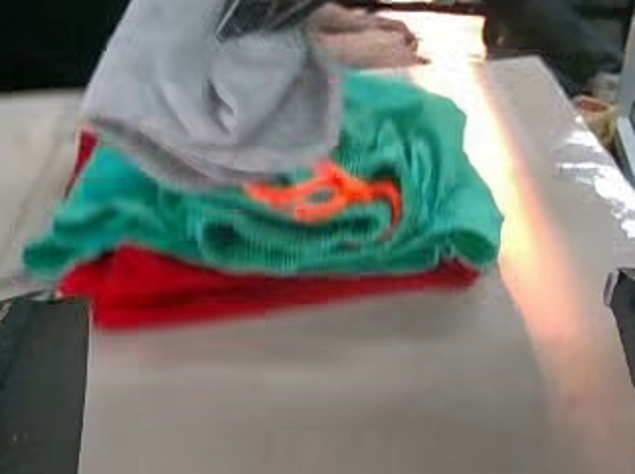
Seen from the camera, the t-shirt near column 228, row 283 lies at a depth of 406 mm.
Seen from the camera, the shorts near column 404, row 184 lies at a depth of 403 mm.
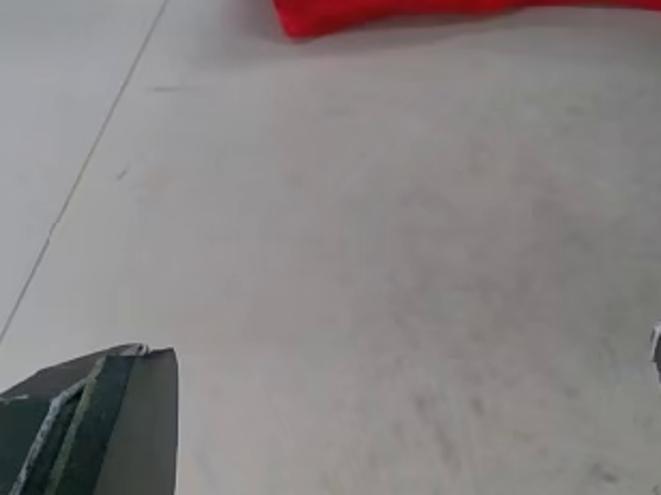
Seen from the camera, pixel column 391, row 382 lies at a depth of 275 mm.
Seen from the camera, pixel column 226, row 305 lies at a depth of 304 mm.
